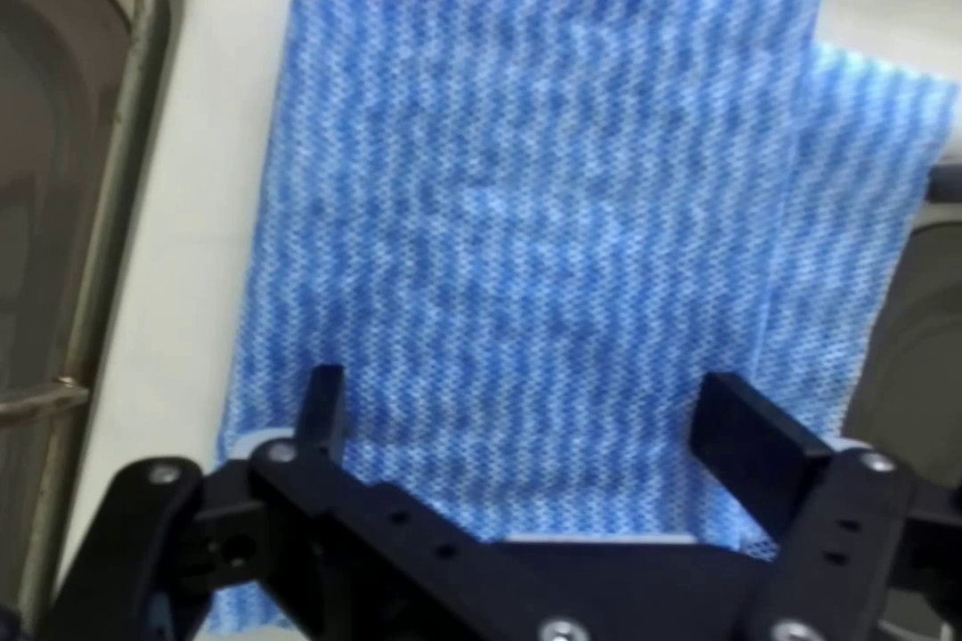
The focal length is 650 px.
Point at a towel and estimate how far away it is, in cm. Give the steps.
Location: (517, 214)
Edge pixels: (260, 202), (879, 307)
Size in pixels = sqrt((879 - 260)^2 + (307 - 202)^2) = 628 px
Actual size ≈ 14.7 cm
Distance from the camera = focal length * actual size / size in pixels = 650 * 14.7 / 628 = 15.2 cm
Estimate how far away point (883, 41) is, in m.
0.152
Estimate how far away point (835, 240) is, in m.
0.155
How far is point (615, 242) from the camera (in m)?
0.152
